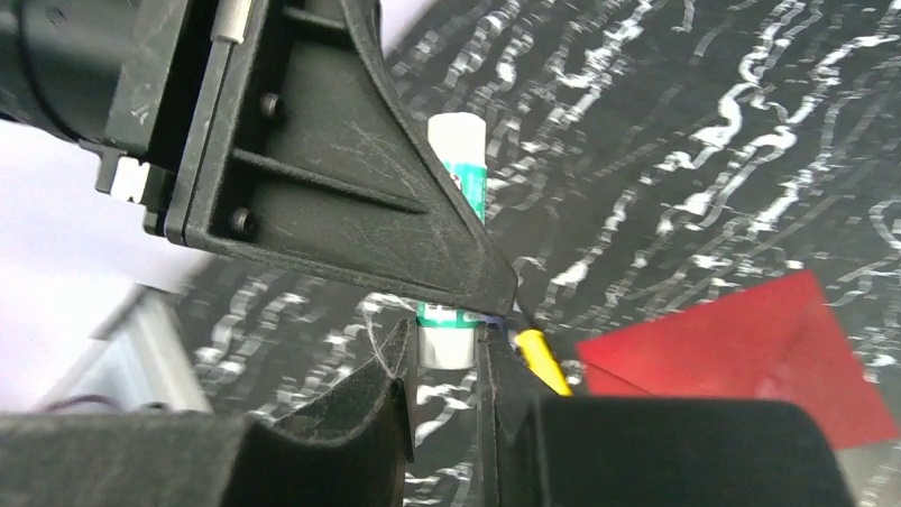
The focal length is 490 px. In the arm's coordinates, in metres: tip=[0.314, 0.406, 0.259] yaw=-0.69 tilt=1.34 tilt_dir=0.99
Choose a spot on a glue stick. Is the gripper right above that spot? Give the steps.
Glue stick: pixel (447, 324)
Spot straight below the gripper: (450, 331)
Error right in the image ≈ 0.005 m
Error up in the image ≈ -0.003 m
Image right, in the arm's axes = (cos(yaw), sin(yaw)) = (cos(-0.69), sin(-0.69)) = (0.771, -0.637)
Image up, in the arm's axes = (-sin(yaw), cos(yaw)) = (0.637, 0.771)
Move = error right × image right + error up × image up = 0.005 × (0.771, -0.637) + (-0.003) × (0.637, 0.771) = (0.002, -0.005) m
Target = tip + move = (0.314, 0.406) + (0.002, -0.005) = (0.316, 0.401) m
Distance to move = √(0.002² + (-0.005)²) = 0.005 m
Lined up (within 0.02 m)? 0.005 < 0.02, so yes
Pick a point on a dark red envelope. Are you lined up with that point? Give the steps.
Dark red envelope: pixel (754, 344)
Spot straight below the gripper: (450, 331)
Error right in the image ≈ 0.105 m
Error up in the image ≈ 0.044 m (as if seen from straight overhead; perspective puts the point's pixel below the landing spot)
Image right, in the arm's axes = (cos(yaw), sin(yaw)) = (cos(-0.69), sin(-0.69)) = (0.771, -0.637)
Image up, in the arm's axes = (-sin(yaw), cos(yaw)) = (0.637, 0.771)
Move = error right × image right + error up × image up = 0.105 × (0.771, -0.637) + 0.044 × (0.637, 0.771) = (0.109, -0.033) m
Target = tip + move = (0.314, 0.406) + (0.109, -0.033) = (0.423, 0.373) m
Distance to move = √(0.109² + (-0.033)²) = 0.114 m
Lined up (within 0.02 m)? 0.114 ≥ 0.02, so no
